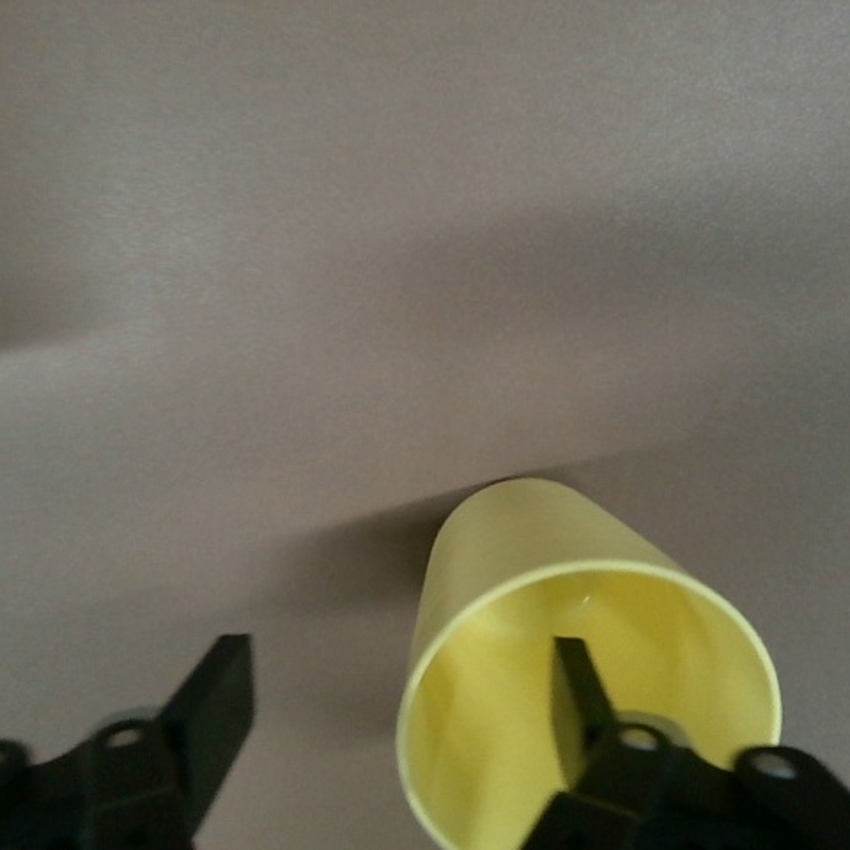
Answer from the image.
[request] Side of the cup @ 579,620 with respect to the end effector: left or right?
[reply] Looks like right.
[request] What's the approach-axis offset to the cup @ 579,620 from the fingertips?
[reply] About 5 cm, forward only.
